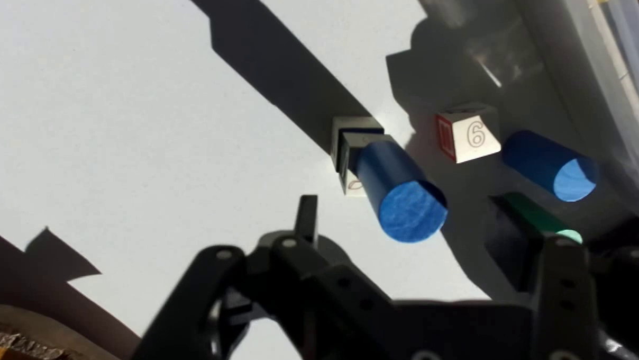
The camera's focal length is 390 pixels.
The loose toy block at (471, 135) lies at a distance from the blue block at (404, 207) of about 4 inches.
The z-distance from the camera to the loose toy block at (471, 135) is 10 inches.
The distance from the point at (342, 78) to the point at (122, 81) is 5 inches.
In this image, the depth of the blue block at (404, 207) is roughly 6 inches.
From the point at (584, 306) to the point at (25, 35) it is 11 inches.
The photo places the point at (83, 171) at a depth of 10 inches.
